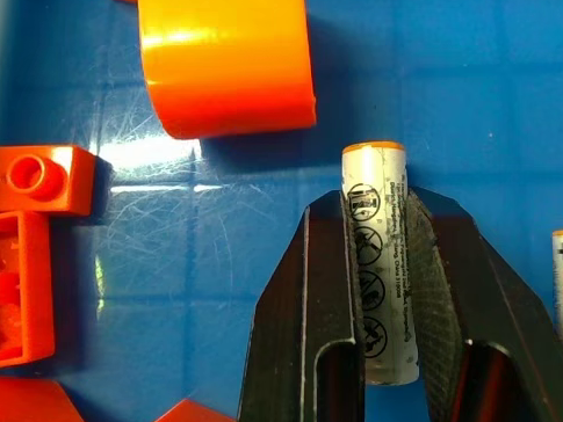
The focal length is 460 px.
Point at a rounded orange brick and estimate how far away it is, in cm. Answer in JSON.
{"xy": [226, 31], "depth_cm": 8.7}
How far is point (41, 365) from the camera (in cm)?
10.6
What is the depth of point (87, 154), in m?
0.111
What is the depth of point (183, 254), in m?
0.109
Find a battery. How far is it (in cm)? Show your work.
Pixel: (380, 256)
Endpoints: (372, 141), (387, 384)
Size in the image = sqrt((387 - 372)^2 + (384 - 141)^2) = 243 px
Actual size: about 4.9 cm
Distance = focal length * actual size / size in the image = 460 * 4.9 / 243 = 9.3 cm
